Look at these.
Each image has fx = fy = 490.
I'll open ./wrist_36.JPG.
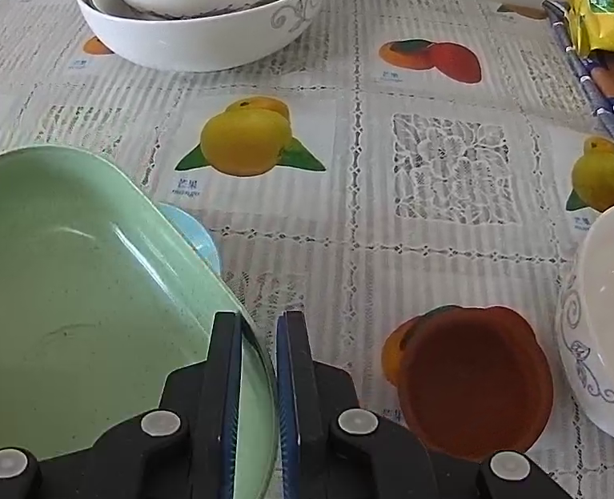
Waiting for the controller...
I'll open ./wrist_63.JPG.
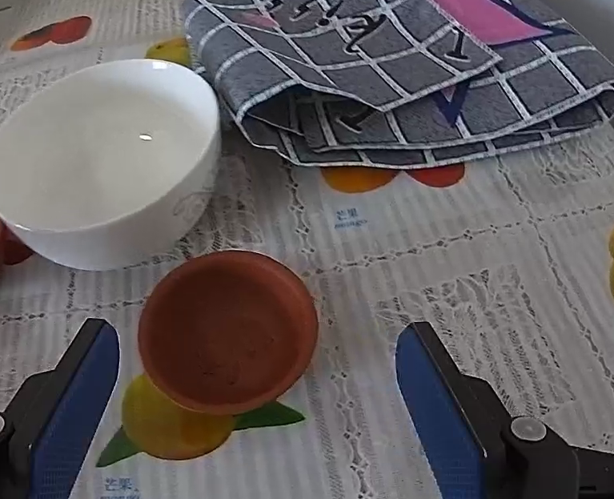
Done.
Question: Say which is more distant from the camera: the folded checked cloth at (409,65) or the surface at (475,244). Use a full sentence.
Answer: Depth comparison of the folded checked cloth at (409,65) and the surface at (475,244): the farther is the folded checked cloth at (409,65).

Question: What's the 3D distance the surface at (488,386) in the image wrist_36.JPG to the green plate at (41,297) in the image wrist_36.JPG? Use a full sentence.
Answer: The distance from the surface at (488,386) in the image wrist_36.JPG to the green plate at (41,297) in the image wrist_36.JPG is 18.7 cm.

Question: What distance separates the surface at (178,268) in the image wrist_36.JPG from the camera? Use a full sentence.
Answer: The surface at (178,268) in the image wrist_36.JPG sits 14.1 cm from the camera.

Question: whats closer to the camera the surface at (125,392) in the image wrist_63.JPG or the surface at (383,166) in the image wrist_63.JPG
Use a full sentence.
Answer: The nearer to the camera, of the surface at (125,392) in the image wrist_63.JPG and the surface at (383,166) in the image wrist_63.JPG, is the surface at (125,392) in the image wrist_63.JPG.

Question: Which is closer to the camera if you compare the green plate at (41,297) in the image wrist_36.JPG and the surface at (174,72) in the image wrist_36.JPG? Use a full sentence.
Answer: Depth-wise, of the green plate at (41,297) in the image wrist_36.JPG and the surface at (174,72) in the image wrist_36.JPG, the nearer is the green plate at (41,297) in the image wrist_36.JPG.

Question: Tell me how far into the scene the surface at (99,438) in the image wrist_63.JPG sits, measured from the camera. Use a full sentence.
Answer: In camera coordinates, the surface at (99,438) in the image wrist_63.JPG has a depth of 18.9 cm.

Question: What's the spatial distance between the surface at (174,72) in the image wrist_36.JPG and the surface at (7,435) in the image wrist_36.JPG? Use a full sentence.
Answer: Measured in 3D, the distance from the surface at (174,72) in the image wrist_36.JPG to the surface at (7,435) in the image wrist_36.JPG is 28.6 cm.

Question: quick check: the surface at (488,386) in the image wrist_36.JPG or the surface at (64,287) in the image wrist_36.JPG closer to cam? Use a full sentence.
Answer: The surface at (488,386) in the image wrist_36.JPG and the surface at (64,287) in the image wrist_36.JPG differ in depth, and the closer of them is the surface at (64,287) in the image wrist_36.JPG.

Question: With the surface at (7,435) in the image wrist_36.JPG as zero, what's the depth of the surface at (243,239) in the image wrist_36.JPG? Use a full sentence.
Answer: Along the depth axis, the surface at (243,239) in the image wrist_36.JPG lies beyond the surface at (7,435) in the image wrist_36.JPG by 12.6 cm.

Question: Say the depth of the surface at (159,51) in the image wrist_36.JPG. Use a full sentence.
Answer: The camera sees the surface at (159,51) in the image wrist_36.JPG at a depth of 28.9 cm.

